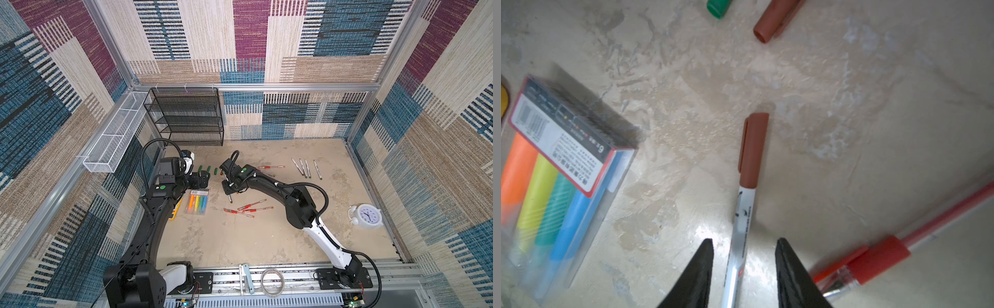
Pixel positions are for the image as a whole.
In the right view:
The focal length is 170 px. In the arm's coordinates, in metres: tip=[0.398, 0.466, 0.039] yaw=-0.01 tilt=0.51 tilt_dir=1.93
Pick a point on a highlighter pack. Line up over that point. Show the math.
Highlighter pack: pixel (562, 165)
Going straight down, the gripper lands at: (751, 236)
Error right in the image ≈ -0.132 m
Error up in the image ≈ 0.042 m
Image right, in the arm's axes = (cos(yaw), sin(yaw)) = (cos(-0.01), sin(-0.01)) = (1.000, -0.010)
Image up, in the arm's axes = (-sin(yaw), cos(yaw)) = (0.010, 1.000)
Move = error right · image right + error up · image up = -0.132 · (1.000, -0.010) + 0.042 · (0.010, 1.000) = (-0.132, 0.043) m
Goal = tip + move = (0.398, 0.466) + (-0.132, 0.043) = (0.266, 0.509) m
Distance to move = √((-0.132)² + 0.043²) = 0.139 m
Lined up before moving (within 0.02 m)? 0.139 ≥ 0.02, so no
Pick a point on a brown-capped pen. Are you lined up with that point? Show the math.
Brown-capped pen: pixel (746, 205)
Going straight down, the gripper lands at: (751, 236)
Error right in the image ≈ -0.002 m
Error up in the image ≈ 0.020 m
Image right, in the arm's axes = (cos(yaw), sin(yaw)) = (cos(-0.01), sin(-0.01)) = (1.000, -0.010)
Image up, in the arm's axes = (-sin(yaw), cos(yaw)) = (0.010, 1.000)
Move = error right · image right + error up · image up = -0.002 · (1.000, -0.010) + 0.020 · (0.010, 1.000) = (-0.002, 0.020) m
Goal = tip + move = (0.398, 0.466) + (-0.002, 0.020) = (0.396, 0.486) m
Distance to move = √((-0.002)² + 0.020²) = 0.02010 m
Lined up (within 0.02 m)? 0.02010 ≥ 0.02, so no
